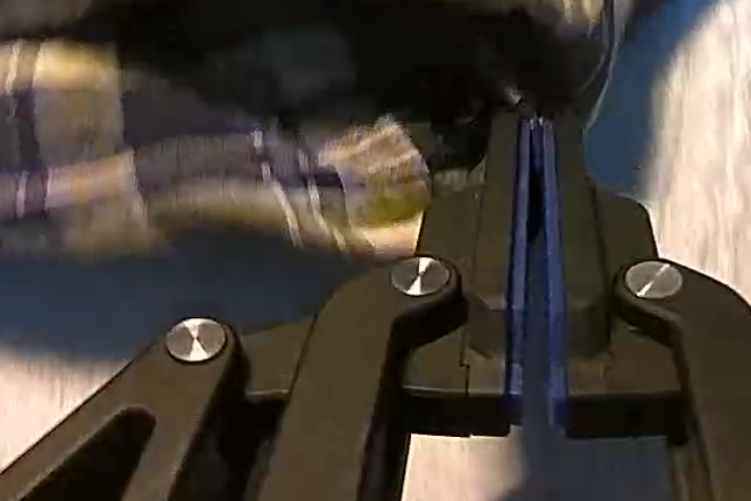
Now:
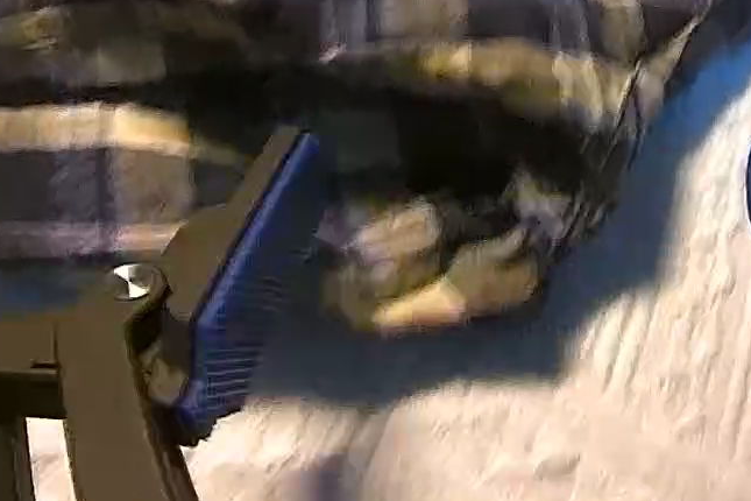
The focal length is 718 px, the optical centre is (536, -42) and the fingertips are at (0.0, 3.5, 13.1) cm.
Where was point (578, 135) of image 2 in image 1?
[550, 39]
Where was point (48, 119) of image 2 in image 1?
out of view
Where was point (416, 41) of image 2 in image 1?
out of view
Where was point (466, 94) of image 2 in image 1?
out of view
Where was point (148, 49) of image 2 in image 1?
out of view
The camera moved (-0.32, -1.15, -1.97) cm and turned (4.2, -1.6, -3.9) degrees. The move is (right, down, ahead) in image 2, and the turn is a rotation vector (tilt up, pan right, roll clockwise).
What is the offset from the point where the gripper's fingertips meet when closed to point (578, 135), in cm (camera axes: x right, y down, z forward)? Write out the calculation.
Match in image 1: (550, 39)
Lens distortion: too large to triangulate
Estimated depth ≈ 13.9 cm
Right of the camera = (x - centre x) · depth / focal length = (578 - 536) · 13.9 / 718 = 0.8 cm
Down from the camera = (y - centre y) · depth / focal length = (135 - (-42)) · 13.9 / 718 = 3.4 cm
From the fingertips = (right, down, depth) - fingertips = (0.8, 3.4, 13.9) - (0.0, 3.5, 13.1) = (0.8, -0.1, 0.8) cm
Between the fingers? maybe
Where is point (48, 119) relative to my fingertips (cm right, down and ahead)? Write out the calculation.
Match in image 1: out of view, so can't triangulate
Estimated depth ≈ 11.3 cm
Right of the camera ≈ -9.5 cm
Down from the camera ≈ 3.1 cm
From the fingertips = (right, down, depth) - fingertips = (-9.5, 3.1, 11.3) - (0.0, 3.5, 13.1) = (-9.5, -0.4, -1.8) cm
Between the fingers? no
